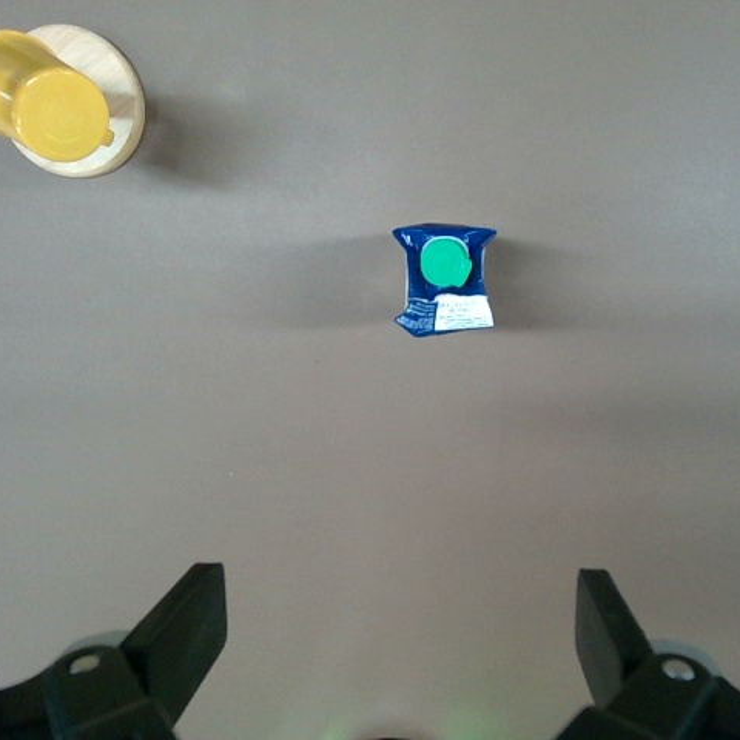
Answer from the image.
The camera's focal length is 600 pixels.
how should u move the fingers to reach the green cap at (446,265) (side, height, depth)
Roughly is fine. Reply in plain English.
Shift 1cm to the right, 11cm up and 23cm forward.
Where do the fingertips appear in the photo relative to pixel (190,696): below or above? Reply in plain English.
The fingertips appear above pixel (190,696) in the photo.
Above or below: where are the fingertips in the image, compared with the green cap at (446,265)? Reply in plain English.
In the image, the fingertips are below the green cap at (446,265).
